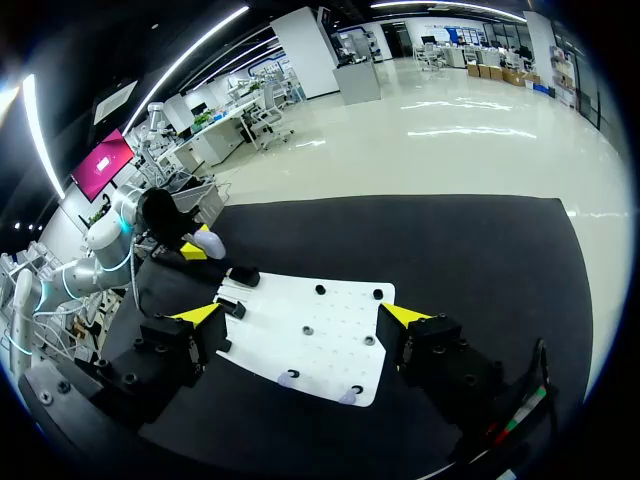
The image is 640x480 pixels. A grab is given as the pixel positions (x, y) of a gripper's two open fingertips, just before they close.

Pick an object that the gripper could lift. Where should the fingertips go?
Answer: [[360, 295], [396, 293]]

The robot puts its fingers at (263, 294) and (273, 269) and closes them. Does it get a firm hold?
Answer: No

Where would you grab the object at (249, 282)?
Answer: [[250, 297], [252, 263]]

